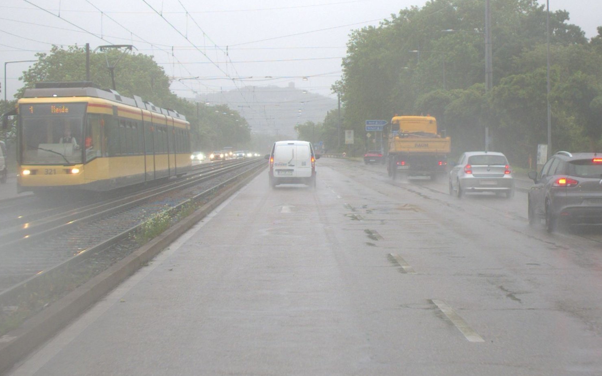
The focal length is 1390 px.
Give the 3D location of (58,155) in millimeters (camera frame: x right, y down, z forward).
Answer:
(-7047, -926, 40429)

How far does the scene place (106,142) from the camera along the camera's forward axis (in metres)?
41.6

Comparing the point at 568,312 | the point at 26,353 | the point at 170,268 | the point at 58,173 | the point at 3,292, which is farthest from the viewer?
the point at 58,173

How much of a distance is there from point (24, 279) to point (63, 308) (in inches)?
180

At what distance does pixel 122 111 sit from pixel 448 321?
102ft

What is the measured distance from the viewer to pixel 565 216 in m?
24.4

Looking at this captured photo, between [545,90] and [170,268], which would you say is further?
[545,90]

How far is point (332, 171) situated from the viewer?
5029 centimetres

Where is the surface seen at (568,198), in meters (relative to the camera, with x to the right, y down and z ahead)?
(4.61, 0.19, 23.88)

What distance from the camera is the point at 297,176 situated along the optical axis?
50.0 metres

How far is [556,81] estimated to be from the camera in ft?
214

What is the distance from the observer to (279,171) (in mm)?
50143

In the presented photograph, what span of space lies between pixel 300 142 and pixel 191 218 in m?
23.6

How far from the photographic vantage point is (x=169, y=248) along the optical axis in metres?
19.6

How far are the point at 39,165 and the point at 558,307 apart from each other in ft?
94.5

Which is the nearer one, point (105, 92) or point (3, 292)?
point (3, 292)

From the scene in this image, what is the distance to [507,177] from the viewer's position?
41.3m

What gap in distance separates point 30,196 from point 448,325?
105ft

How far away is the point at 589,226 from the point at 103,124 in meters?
21.8

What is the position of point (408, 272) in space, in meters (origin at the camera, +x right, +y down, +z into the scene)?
(1.29, 1.00, 16.72)

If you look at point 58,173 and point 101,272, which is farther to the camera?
point 58,173

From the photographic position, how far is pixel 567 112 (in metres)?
66.6

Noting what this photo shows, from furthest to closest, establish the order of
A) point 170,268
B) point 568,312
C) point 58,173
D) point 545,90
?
point 545,90 > point 58,173 > point 170,268 > point 568,312
